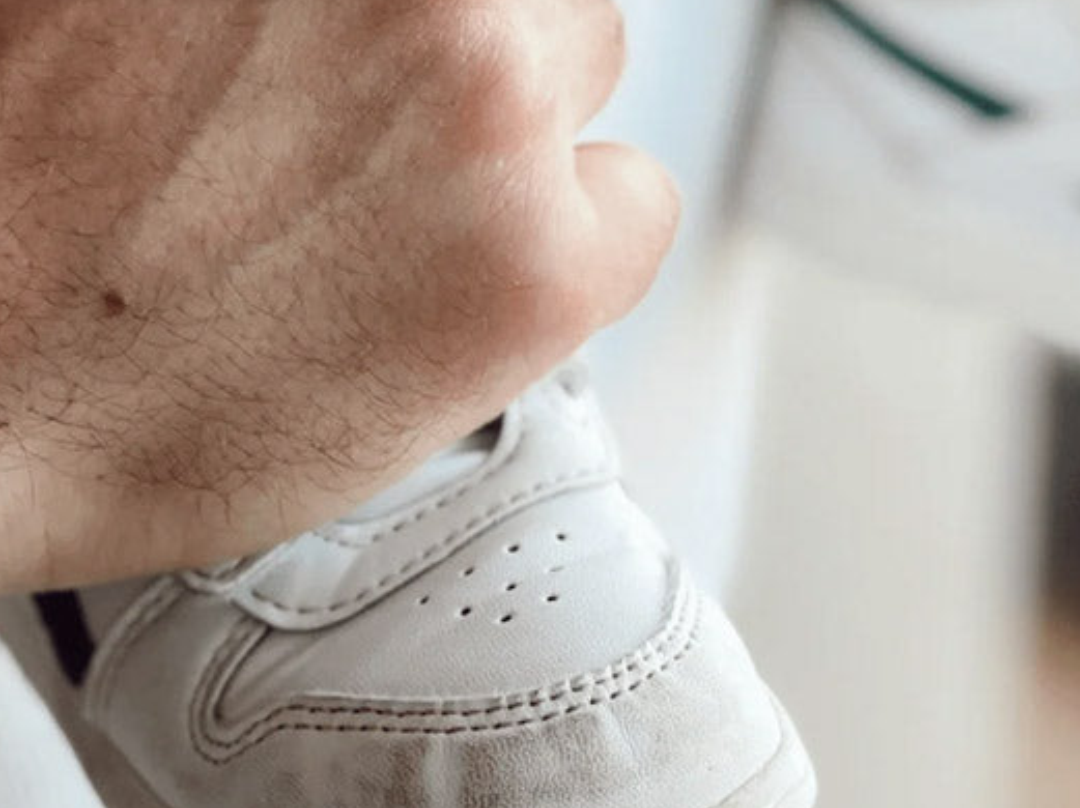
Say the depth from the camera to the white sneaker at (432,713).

Roughly 29.7 cm

